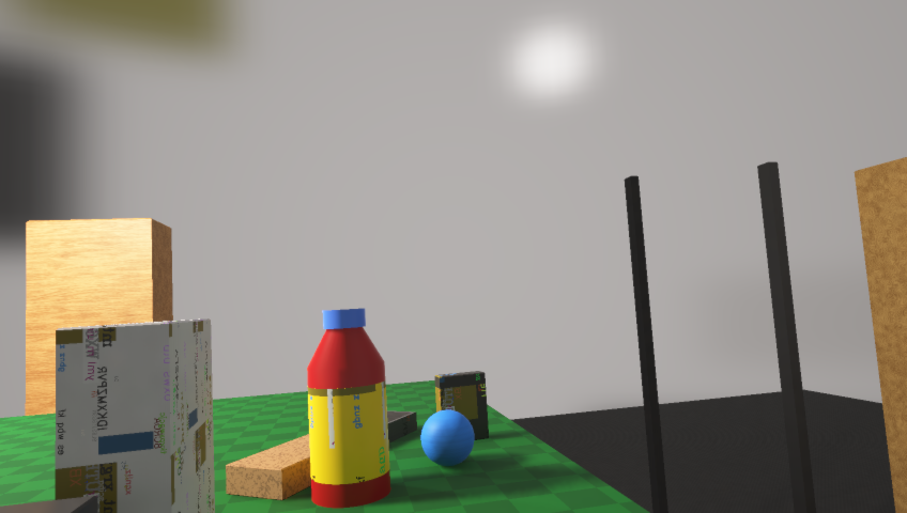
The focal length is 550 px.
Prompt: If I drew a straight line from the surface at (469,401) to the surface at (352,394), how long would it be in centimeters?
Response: 17.6

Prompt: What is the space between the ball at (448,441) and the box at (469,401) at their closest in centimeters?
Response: 4.3

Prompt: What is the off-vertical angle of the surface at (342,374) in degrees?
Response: 1

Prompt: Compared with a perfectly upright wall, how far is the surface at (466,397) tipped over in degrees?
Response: 0

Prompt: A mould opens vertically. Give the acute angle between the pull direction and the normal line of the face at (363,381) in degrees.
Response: 90

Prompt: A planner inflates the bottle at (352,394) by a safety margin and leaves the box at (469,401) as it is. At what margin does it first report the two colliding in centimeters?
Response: 10.6

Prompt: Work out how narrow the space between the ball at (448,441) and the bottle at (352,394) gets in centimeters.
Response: 3.8

